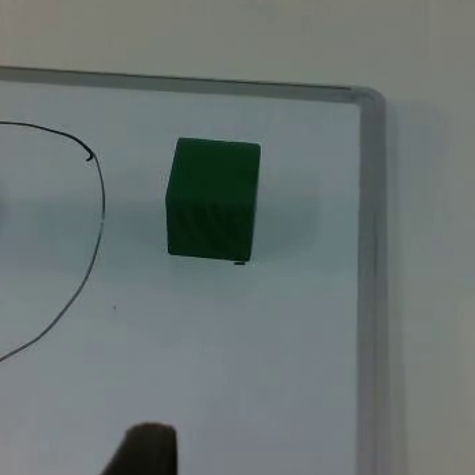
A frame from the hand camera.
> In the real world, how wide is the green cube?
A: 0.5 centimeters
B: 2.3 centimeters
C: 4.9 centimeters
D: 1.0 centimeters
C
